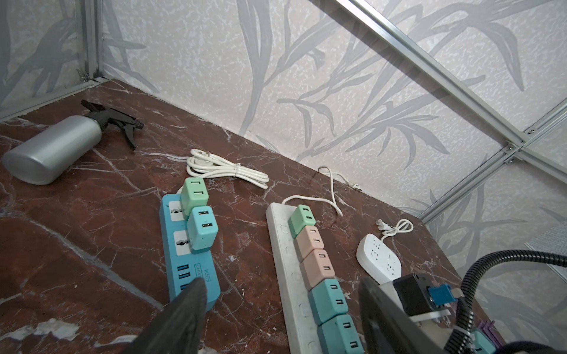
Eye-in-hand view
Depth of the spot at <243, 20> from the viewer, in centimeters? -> 47.3
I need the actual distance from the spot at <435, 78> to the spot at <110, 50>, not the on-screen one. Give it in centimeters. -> 83.1
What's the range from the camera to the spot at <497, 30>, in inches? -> 19.5
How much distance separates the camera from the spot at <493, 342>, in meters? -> 0.478
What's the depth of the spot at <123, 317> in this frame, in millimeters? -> 213
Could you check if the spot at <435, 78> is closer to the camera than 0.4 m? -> no
